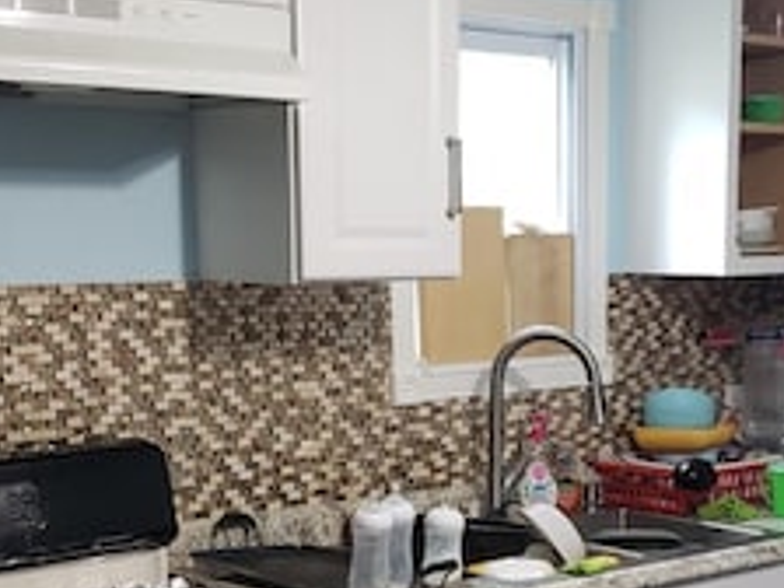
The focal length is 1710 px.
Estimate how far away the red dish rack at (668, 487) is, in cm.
380.1
